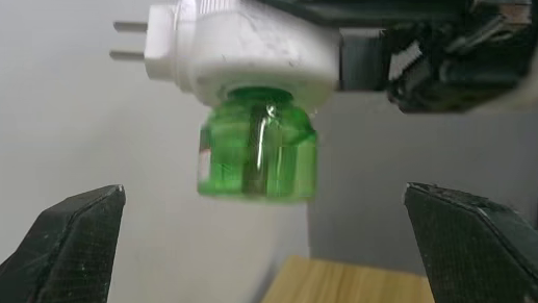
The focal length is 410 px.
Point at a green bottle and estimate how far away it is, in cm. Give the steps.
Position in the image: (258, 140)
Edge pixels: (256, 199), (262, 88)
Apparent span = √((262 - 256)² + (199 - 88)²) = 111 px
Actual span ≈ 3.4 cm
Depth = focal length · actual span / apparent span = 410 · 3.4 / 111 = 12.6 cm
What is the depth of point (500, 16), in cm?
11.6
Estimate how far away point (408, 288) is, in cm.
51.8
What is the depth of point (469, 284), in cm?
7.5
